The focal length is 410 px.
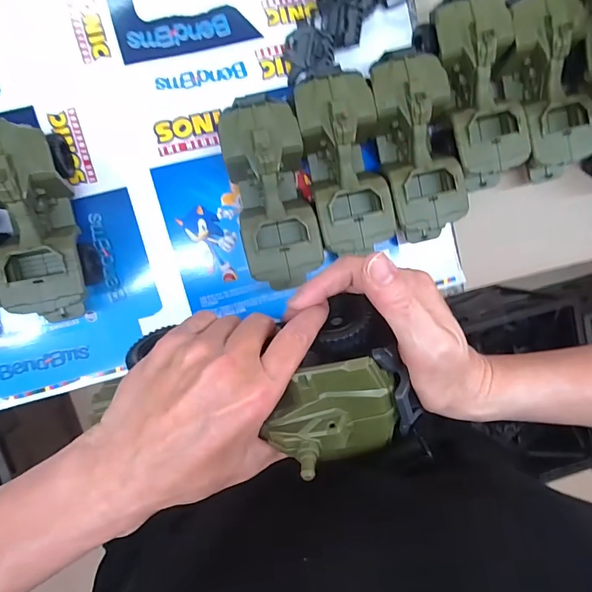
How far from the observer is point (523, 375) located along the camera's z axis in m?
0.24

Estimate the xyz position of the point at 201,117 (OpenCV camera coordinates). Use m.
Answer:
(-0.104, -0.198, 0.459)

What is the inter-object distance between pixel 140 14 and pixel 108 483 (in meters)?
0.46

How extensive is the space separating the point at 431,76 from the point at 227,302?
322mm

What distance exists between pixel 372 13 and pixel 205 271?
0.35 m

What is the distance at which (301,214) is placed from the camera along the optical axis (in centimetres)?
42.3

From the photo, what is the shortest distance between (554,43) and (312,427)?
1.485 ft

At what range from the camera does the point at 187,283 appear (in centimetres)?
47.9

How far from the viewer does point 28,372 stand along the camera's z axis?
1.553 feet

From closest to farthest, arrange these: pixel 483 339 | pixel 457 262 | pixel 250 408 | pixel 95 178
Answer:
pixel 250 408 → pixel 95 178 → pixel 457 262 → pixel 483 339

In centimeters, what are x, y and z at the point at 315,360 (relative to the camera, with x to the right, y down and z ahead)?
(1.1, 3.7, 24.1)

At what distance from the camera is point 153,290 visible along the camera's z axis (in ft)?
1.57

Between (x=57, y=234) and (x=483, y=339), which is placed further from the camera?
(x=483, y=339)

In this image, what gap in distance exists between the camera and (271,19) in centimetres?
45.3

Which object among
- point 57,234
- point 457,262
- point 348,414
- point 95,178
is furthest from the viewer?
point 457,262

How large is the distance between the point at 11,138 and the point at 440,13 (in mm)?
429

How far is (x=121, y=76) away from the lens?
0.44m

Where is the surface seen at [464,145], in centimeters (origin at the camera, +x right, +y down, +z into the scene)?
(17.6, -15.7, 43.2)

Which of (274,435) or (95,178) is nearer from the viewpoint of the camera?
(274,435)

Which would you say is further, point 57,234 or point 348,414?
point 57,234

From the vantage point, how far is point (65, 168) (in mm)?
420

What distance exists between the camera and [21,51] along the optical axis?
0.43 metres

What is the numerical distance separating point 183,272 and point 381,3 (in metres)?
0.37
